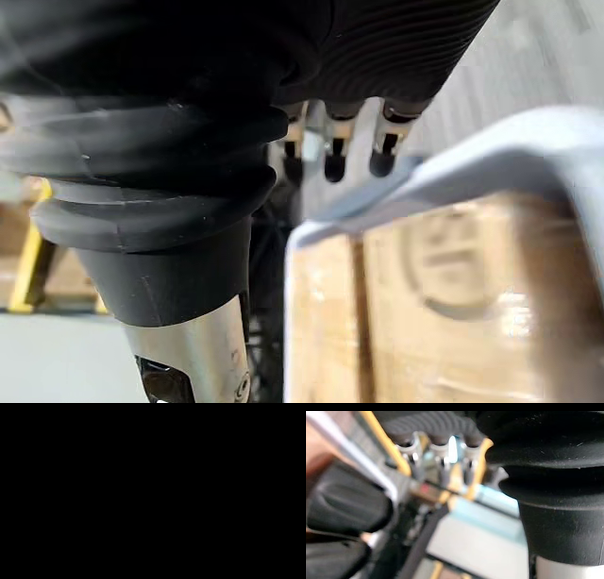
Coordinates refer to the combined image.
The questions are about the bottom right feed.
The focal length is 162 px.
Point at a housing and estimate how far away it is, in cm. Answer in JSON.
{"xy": [336, 504], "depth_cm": 30.7}
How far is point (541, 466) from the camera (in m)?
0.07
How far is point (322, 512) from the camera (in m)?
0.29
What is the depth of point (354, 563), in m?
0.43
